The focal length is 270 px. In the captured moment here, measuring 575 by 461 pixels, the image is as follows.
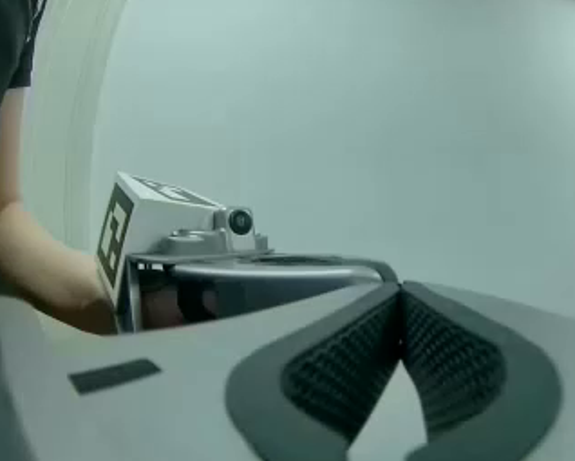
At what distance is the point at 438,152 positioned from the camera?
70.4 centimetres

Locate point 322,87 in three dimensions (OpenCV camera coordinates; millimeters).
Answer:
(81, -410, 728)

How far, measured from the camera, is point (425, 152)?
70.9 cm

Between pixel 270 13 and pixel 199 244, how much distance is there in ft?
2.858

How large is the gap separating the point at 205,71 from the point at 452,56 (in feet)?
2.666

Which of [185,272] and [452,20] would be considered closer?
[185,272]

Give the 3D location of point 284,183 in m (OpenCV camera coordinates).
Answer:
(-0.010, -0.126, 0.768)

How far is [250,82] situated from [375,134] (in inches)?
15.83

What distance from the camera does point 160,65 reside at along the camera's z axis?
0.786m

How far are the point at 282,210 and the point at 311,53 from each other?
1.564 feet

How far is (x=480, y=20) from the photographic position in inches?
24.47

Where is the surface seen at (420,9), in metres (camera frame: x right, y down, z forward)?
(0.403, -0.753, 0.653)

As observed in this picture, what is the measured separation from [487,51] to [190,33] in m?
1.038

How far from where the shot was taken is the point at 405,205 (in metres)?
0.734

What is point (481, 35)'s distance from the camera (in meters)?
0.629

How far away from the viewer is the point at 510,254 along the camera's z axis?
2.313 ft

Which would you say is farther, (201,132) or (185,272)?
(201,132)

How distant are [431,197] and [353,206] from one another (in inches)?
9.32

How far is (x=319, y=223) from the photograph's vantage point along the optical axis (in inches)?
30.23

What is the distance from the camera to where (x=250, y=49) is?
744 millimetres
